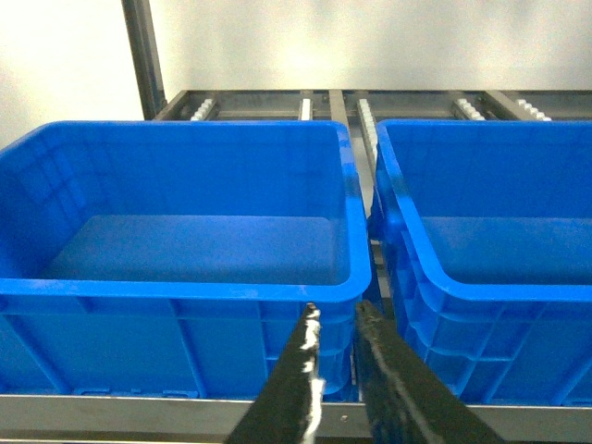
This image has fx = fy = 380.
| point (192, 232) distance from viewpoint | 56.7 cm |
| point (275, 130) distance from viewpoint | 50.7 cm |
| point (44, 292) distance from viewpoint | 25.6 cm |
